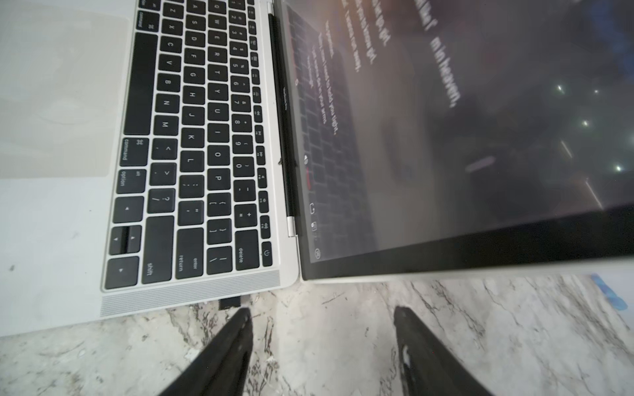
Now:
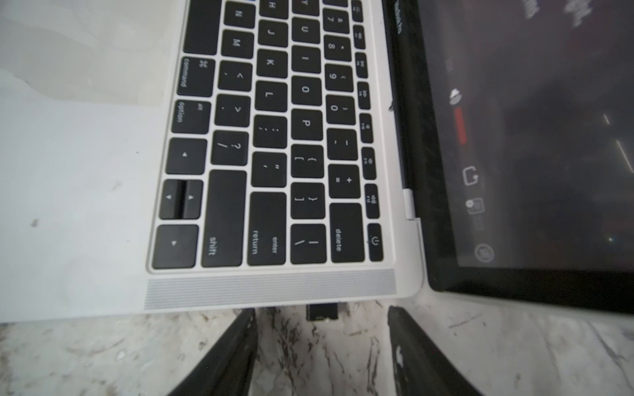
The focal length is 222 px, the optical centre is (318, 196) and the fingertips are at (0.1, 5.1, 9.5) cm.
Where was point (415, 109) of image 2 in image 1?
[293, 163]
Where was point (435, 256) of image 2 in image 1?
[306, 258]
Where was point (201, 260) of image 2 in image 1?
[142, 279]
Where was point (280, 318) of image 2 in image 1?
[202, 312]
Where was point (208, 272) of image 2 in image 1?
[147, 286]
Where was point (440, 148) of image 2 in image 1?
[301, 191]
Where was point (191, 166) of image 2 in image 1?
[132, 216]
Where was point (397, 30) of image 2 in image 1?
[285, 107]
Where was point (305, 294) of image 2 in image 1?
[217, 293]
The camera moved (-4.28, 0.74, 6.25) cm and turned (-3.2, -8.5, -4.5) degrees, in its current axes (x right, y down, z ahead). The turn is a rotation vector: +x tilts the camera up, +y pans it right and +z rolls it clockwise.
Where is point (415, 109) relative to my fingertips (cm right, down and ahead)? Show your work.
Same point in image 1: (293, 163)
Lens distortion: small
Corrected for the turn = (293, 163) rotated by (3.2, 8.5, 4.5) degrees = (329, 150)
Parallax in x = 329 - 415 = -86 px
Pixels from centre = 329 - 318 = 11 px
Depth = (focal length · move right - pixels from centre · move ahead) / parallax = (222 · (-4.28) - 11 · 6.25) / (-86) = (-950.16 - 68.75) / (-86) = -1018.91 / (-86) = 11.8 cm
Right of the camera ≈ 5.2 cm
Down from the camera ≈ -4.4 cm
From the fingertips = (right, down, depth) - fingertips = (5.2, -4.4, 11.8) - (0.1, 5.1, 9.5) = (5.1, -9.5, 2.3) cm
Between the fingers? no
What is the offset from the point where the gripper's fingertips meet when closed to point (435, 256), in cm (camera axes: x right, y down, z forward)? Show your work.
Same point in image 1: (306, 258)
Lens distortion: small
Corrected for the turn = (306, 258) rotated by (3.2, 8.5, 4.5) degrees = (335, 245)
Parallax in x = 335 - 435 = -100 px
Pixels from centre = 335 - 318 = 17 px
Depth = (focal length · move right - pixels from centre · move ahead) / parallax = (222 · (-4.28) - 17 · 6.25) / (-100) = (-950.16 - 106.25) / (-100) = -1056.41 / (-100) = 10.6 cm
Right of the camera ≈ 5.6 cm
Down from the camera ≈ 2.7 cm
From the fingertips = (right, down, depth) - fingertips = (5.6, 2.7, 10.6) - (0.1, 5.1, 9.5) = (5.5, -2.4, 1.1) cm
Between the fingers? no
